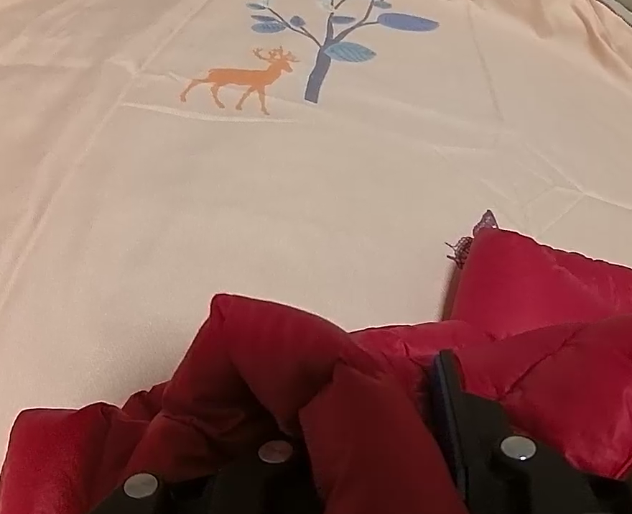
Range to the surface at [232, 152]?
A: 8.9 inches
B: 14.5 inches
C: 5.4 inches
D: 23.7 inches
-> A
Range to the surface at [161, 85]?
A: 17.6 inches
B: 9.8 inches
C: 57.7 inches
D: 31.9 inches
-> B
Which of the two, the surface at [205, 131] or the surface at [583, 368], is further from the camera?
A: the surface at [583, 368]
B: the surface at [205, 131]
-> B
The surface at [53, 144] or the surface at [416, 419], farther from camera?
A: the surface at [416, 419]
B: the surface at [53, 144]
-> B
What's the camera's distance to the surface at [256, 274]?
A: 7.4 inches
B: 14.9 inches
-> A
Determine the distance from the surface at [583, 368] to the surface at [256, 274].
A: 5.2 inches
B: 2.5 inches
-> A
Calculate the distance from the surface at [416, 419] to the surface at [53, 144].
A: 18.2 inches
B: 9.0 inches
C: 4.5 inches
D: 2.2 inches
-> B
